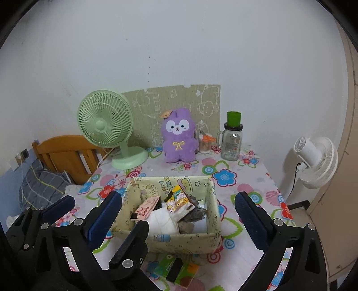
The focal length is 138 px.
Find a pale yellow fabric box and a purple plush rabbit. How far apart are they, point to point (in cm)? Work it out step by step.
Pale yellow fabric box: pixel (210, 201), depth ~ 26.6 cm
Purple plush rabbit: pixel (179, 136), depth ~ 51.4 cm
Gap in the image plane ~ 17.2 cm
Depth gap = 51.4 - 26.6 = 24.8 cm
Total distance = sqrt(gap in the image plane**2 + depth gap**2) = sqrt(17.2**2 + 24.8**2) = 30.2 cm
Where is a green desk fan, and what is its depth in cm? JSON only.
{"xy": [104, 123], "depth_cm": 38.7}
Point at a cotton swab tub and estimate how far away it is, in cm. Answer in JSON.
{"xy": [206, 143], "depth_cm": 55.3}
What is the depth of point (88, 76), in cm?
50.4
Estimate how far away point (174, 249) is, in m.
0.21
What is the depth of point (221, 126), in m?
0.60
